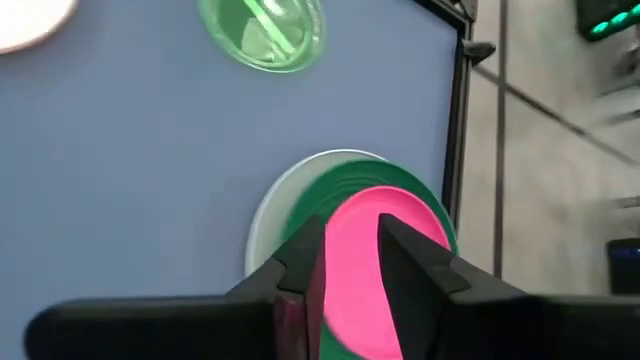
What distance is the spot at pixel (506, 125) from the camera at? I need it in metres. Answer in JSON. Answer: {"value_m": 2.117}
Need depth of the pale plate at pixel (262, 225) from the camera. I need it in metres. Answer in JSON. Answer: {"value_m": 0.348}
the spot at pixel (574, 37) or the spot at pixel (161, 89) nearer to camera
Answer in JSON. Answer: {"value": "spot at pixel (161, 89)"}
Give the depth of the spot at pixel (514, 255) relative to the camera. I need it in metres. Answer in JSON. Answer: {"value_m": 1.883}
